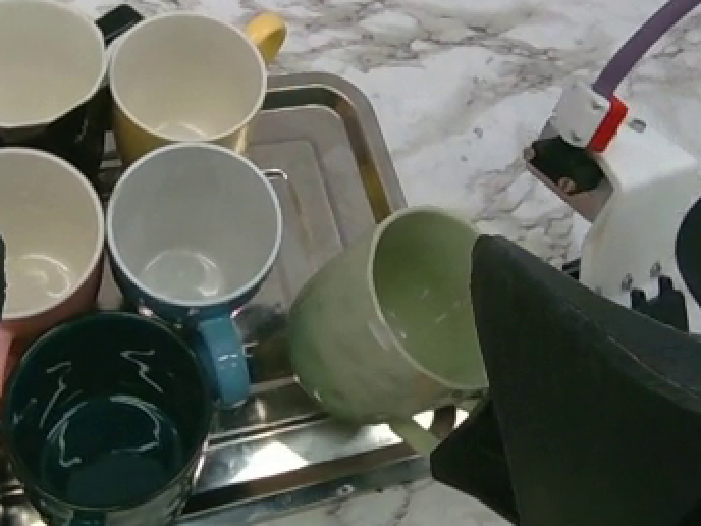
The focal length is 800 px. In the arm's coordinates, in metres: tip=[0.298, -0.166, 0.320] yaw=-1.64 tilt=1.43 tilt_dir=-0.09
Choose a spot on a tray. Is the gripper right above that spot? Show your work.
Tray: pixel (339, 92)
Going straight down, the gripper lands at: (155, 495)
Gap right in the picture: about 0.102 m
Gap up in the picture: about 0.253 m
Picture right, in the arm's axes = (cos(yaw), sin(yaw)) = (cos(-1.64), sin(-1.64)) = (-0.069, -0.998)
Picture up, in the arm's axes = (-sin(yaw), cos(yaw)) = (0.998, -0.069)
Move = gap right * picture right + gap up * picture up = 0.102 * (-0.069, -0.998) + 0.253 * (0.998, -0.069) = (0.245, -0.119) m
Goal = tip + move = (0.298, -0.166) + (0.245, -0.119) = (0.543, -0.285) m
Distance to move = sqrt(0.245^2 + (-0.119)^2) = 0.272 m
Lined up (within 0.02 m)? 0.272 >= 0.02, so no
